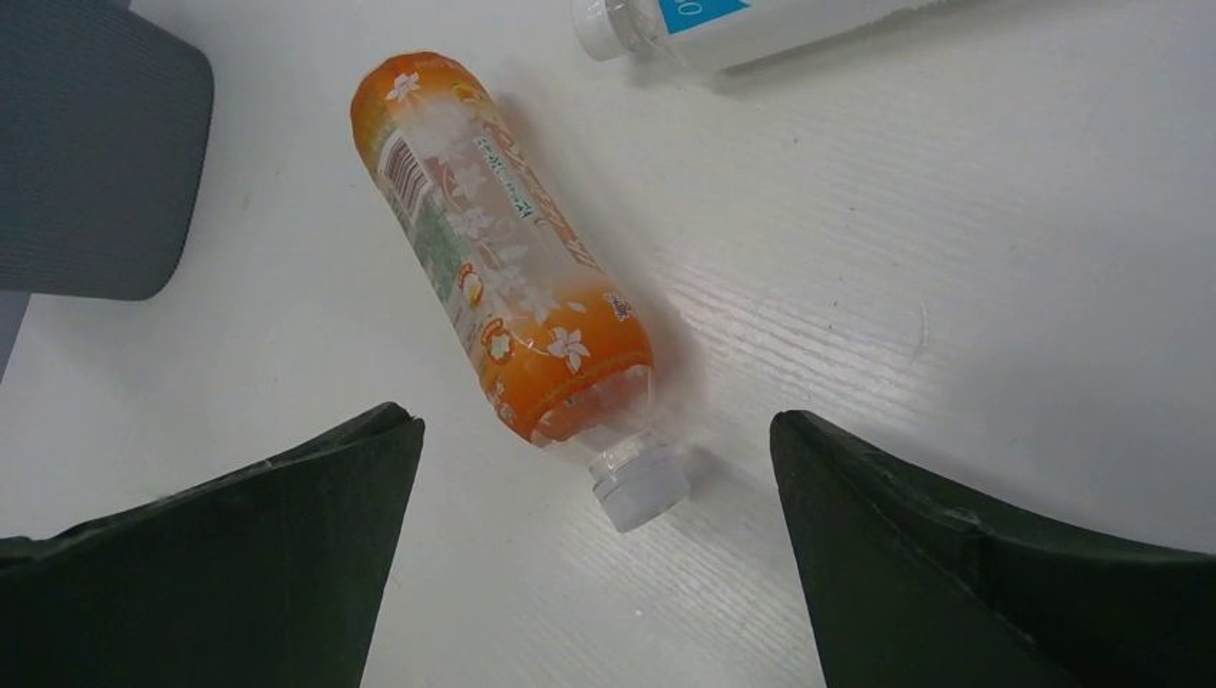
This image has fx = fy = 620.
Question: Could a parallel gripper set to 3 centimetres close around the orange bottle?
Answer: nope

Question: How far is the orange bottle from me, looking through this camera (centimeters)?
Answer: 22.3

